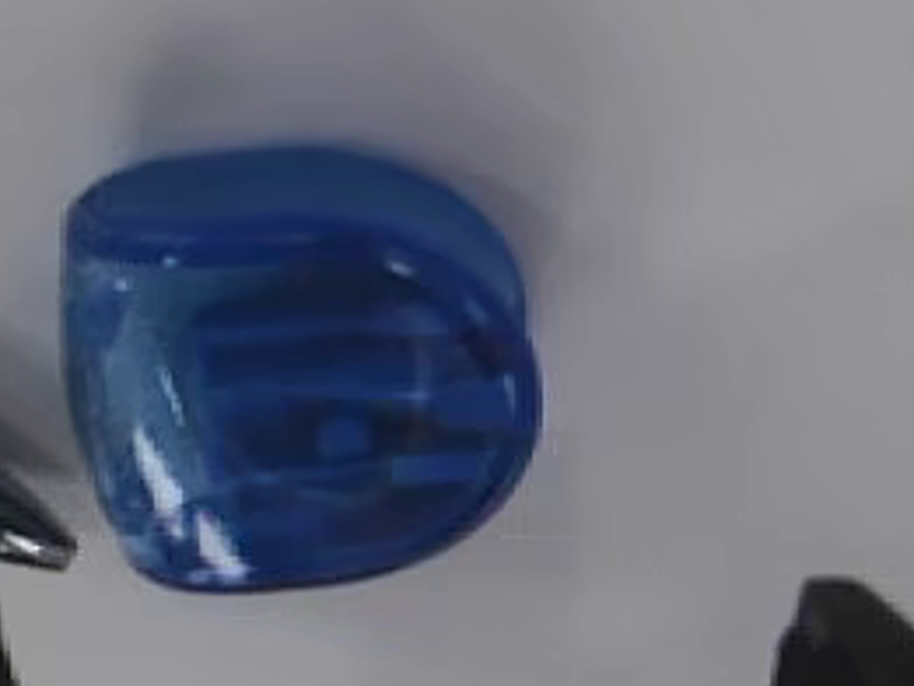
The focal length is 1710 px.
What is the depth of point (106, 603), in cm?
17.3
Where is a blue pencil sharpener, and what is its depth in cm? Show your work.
Location: (302, 379)
Endpoints: (68, 388), (528, 342)
Span in the image = √((528 - 68)² + (388 - 342)²) = 462 px
Physical span ≈ 3.9 cm
Depth = focal length · physical span / span in the image = 1710 · 3.9 / 462 = 14.4 cm
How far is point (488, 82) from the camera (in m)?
0.150
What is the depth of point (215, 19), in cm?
14.8
